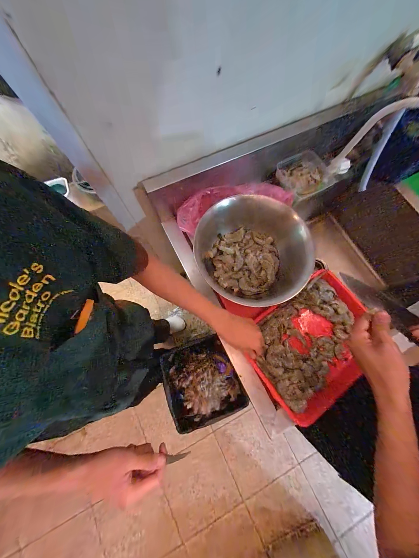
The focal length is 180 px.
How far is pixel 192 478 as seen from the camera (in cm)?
115.7

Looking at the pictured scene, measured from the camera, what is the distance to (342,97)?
585 millimetres

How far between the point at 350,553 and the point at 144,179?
82.91 inches

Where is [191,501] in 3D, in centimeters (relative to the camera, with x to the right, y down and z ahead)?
(-10.8, 136.0, 111.9)

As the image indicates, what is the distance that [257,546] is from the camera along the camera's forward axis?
3.605 ft

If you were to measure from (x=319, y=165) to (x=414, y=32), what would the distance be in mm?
323

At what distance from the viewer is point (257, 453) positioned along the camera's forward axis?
1187mm

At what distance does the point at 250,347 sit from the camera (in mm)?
429

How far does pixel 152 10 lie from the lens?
171mm

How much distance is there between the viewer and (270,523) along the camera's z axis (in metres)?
1.12

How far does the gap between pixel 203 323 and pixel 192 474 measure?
36.75 inches

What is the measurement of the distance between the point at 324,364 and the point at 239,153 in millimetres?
646

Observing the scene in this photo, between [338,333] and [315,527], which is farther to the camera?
[315,527]

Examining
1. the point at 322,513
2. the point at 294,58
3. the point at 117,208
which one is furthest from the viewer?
the point at 322,513

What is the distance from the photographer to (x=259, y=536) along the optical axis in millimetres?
1096

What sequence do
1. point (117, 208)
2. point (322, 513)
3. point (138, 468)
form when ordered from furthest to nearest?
point (322, 513), point (117, 208), point (138, 468)

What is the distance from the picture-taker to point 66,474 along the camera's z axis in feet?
0.91

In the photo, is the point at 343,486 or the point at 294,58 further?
the point at 343,486

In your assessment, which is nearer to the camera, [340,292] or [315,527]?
[340,292]

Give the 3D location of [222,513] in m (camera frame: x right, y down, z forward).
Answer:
(0.078, 1.417, 1.107)

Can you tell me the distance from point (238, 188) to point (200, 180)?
0.14 metres

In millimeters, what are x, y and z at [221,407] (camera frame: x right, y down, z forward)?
(54, 572, 814)

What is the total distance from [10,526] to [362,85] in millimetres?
2708
